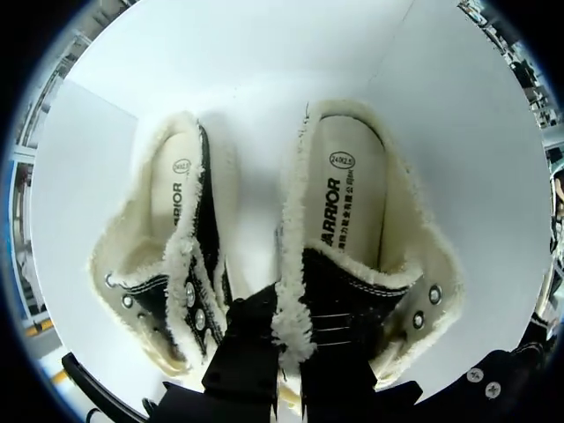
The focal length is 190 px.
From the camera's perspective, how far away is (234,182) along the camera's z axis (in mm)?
152

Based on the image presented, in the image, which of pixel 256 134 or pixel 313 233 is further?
pixel 256 134

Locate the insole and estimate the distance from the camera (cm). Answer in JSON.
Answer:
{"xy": [349, 194], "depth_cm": 12.2}

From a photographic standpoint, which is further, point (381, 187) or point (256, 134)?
point (256, 134)

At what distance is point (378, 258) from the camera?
12.5cm

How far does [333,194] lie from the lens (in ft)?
0.403

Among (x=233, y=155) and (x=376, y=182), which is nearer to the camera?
(x=376, y=182)

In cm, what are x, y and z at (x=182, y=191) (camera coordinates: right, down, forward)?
(-8.5, -2.1, 12.9)

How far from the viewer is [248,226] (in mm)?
153

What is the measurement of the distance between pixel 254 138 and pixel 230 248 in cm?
9.7

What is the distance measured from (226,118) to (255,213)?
9.5 centimetres

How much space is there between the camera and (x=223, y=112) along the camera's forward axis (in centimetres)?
15.0

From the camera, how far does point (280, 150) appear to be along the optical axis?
15.0cm

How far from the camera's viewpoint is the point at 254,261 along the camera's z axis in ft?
0.505

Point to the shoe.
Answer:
(389,264)

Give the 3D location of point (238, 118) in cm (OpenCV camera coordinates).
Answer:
(-4.8, -9.2, 15.0)

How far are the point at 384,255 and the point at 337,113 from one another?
0.341ft

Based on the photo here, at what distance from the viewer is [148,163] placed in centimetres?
11.8

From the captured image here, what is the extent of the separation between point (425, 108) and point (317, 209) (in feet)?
0.593
